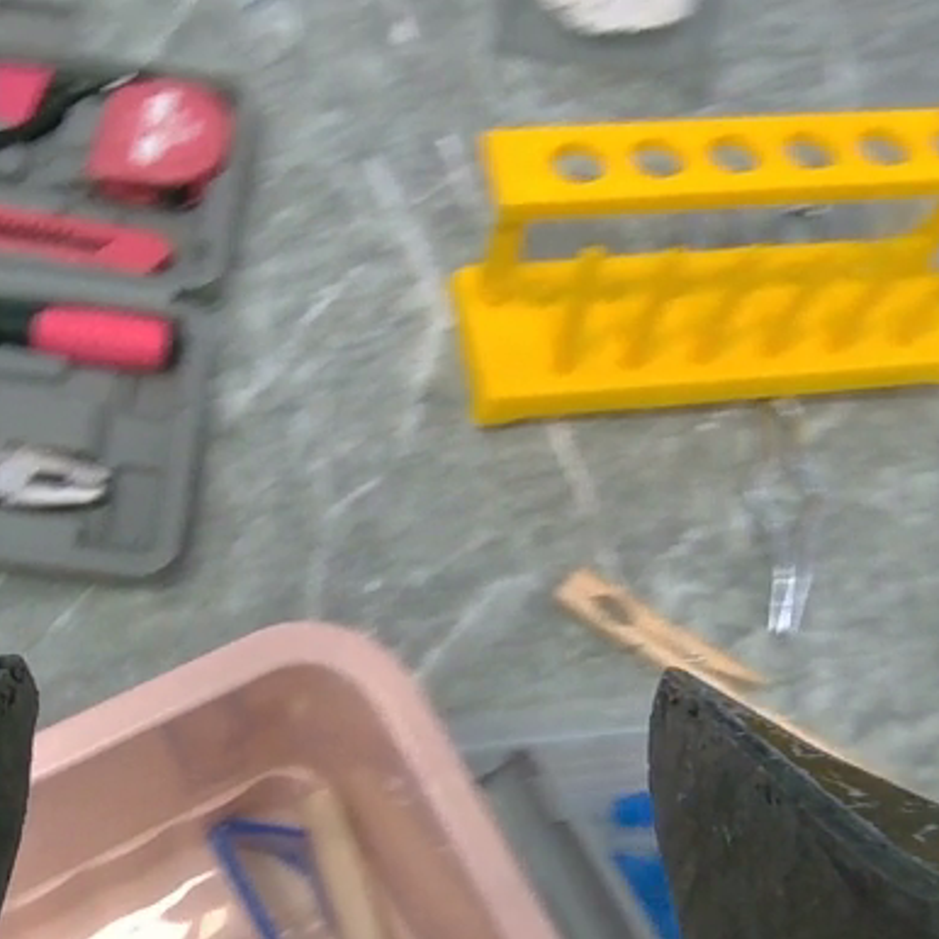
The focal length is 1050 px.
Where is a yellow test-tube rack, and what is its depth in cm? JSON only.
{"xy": [662, 329], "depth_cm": 46.7}
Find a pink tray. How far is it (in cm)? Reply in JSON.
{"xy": [290, 713], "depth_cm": 29.2}
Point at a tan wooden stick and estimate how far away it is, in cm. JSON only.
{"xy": [353, 913], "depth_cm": 33.1}
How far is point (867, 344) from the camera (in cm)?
47.3
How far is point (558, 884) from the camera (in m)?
0.27
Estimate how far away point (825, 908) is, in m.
0.09
